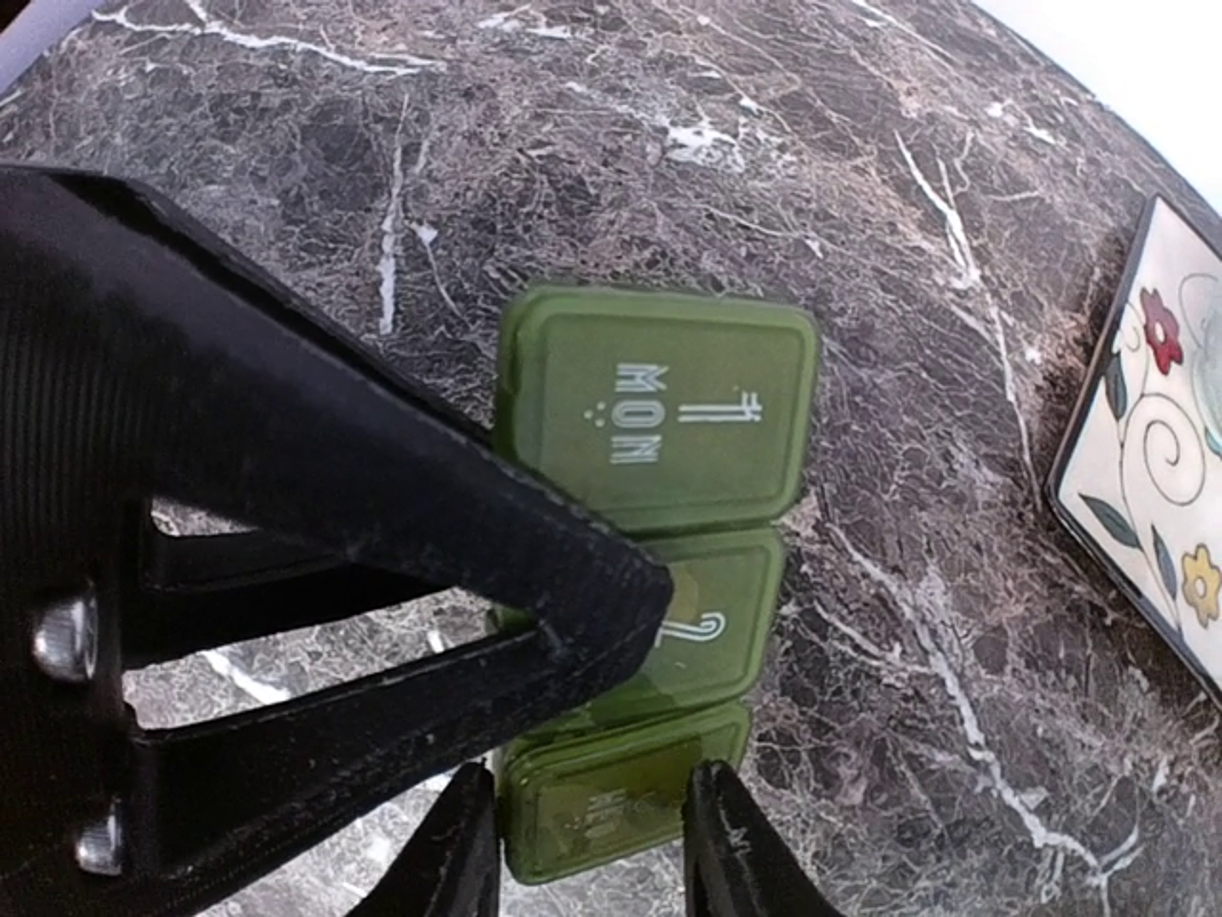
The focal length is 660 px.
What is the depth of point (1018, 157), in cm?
24.7
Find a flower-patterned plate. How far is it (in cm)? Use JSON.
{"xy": [1135, 488], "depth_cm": 19.4}
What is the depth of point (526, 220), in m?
0.224
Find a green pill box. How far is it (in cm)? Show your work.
Position in the image: (659, 405)
Edges: (645, 532), (663, 294)
Span in pixels = √((663 − 645)² + (532 − 294)²) = 239 px
True span ≈ 2.7 cm
Distance = focal length × true span ÷ span in pixels = 660 × 2.7 ÷ 239 = 7.5 cm
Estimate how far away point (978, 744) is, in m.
0.179
